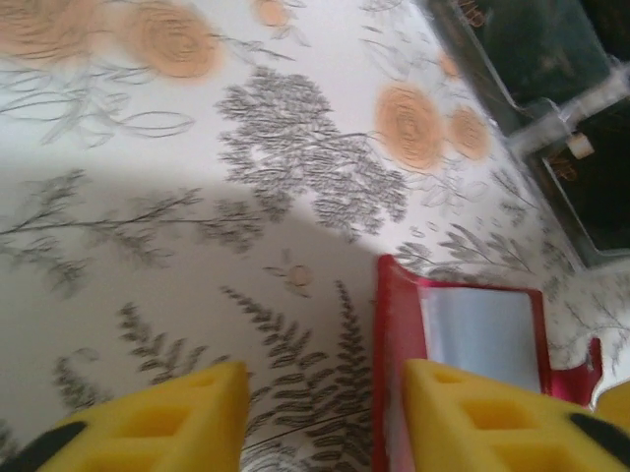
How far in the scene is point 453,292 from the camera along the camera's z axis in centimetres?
17.2

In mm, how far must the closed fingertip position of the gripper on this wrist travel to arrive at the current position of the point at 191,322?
47

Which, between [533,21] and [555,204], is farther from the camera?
[555,204]

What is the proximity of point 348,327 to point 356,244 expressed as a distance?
32 millimetres

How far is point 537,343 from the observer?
0.640 feet

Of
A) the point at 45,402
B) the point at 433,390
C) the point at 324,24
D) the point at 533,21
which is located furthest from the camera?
the point at 533,21

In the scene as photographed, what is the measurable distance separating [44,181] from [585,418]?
0.433 ft

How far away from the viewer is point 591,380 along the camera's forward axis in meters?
0.200

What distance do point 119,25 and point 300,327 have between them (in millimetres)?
114

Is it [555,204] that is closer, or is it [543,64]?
[543,64]

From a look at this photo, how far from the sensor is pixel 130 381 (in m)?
0.105

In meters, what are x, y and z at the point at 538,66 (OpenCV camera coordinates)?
(0.111, -0.085, 0.190)

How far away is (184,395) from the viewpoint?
6.9 cm

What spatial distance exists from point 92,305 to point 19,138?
0.048 meters

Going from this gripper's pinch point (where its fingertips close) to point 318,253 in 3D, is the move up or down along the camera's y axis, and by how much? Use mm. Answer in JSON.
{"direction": "up", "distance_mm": 28}

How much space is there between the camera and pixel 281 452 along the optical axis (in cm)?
12.3

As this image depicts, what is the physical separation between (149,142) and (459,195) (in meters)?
0.140

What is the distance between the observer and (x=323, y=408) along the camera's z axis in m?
0.133

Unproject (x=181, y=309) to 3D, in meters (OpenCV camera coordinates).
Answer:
(-0.041, 0.022, 0.115)

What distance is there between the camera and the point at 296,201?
0.463 ft

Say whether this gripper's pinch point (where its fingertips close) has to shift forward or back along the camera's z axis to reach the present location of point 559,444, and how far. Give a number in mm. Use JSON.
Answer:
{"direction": "back", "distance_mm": 39}

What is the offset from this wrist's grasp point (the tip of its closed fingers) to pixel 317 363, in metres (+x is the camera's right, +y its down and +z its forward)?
(-0.002, 0.010, 0.041)

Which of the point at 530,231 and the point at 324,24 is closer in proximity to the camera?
the point at 324,24

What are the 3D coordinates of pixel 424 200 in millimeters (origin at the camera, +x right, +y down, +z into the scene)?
(49, -17, 175)

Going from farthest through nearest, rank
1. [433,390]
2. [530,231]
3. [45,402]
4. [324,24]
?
[530,231]
[324,24]
[45,402]
[433,390]

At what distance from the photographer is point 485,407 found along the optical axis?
72 mm

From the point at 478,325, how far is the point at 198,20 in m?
0.169
